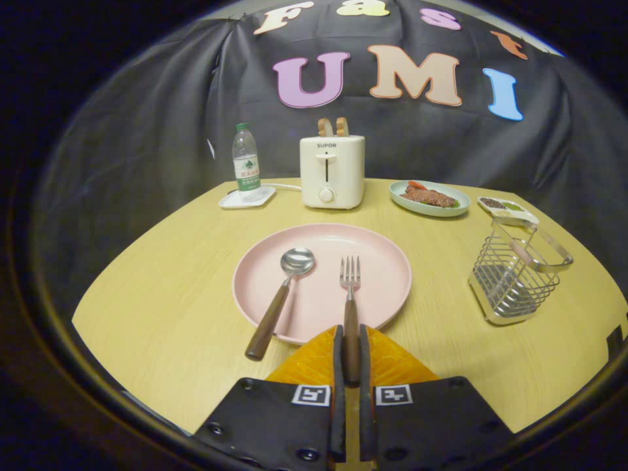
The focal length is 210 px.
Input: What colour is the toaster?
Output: The toaster is white or cream.
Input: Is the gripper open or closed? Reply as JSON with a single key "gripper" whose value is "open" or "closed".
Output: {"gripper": "closed"}
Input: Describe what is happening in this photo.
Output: A gripper is working over a light wooden table set with tableware, including a large round plate with a spoon and a fork. Behind it are a toaster holding bread, a bottle, a dish of food and a small dish with compartments, with a wire basket to the right. A dark cloth hangs at the back with colourful letters on it.
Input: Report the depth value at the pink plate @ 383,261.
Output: Its depth is about 26.7cm.
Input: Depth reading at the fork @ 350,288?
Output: Somewhere near 22.4cm.
